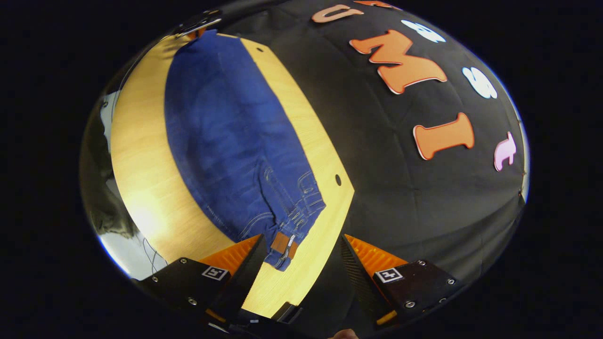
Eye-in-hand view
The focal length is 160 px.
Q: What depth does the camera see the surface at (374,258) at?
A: 86 mm
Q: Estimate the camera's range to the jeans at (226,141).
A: 235 mm
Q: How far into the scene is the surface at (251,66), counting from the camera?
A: 380 mm
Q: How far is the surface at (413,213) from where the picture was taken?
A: 542 mm
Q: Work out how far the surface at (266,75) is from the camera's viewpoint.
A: 442 mm
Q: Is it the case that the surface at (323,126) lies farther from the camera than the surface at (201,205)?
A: yes
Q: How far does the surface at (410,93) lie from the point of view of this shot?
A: 386 mm
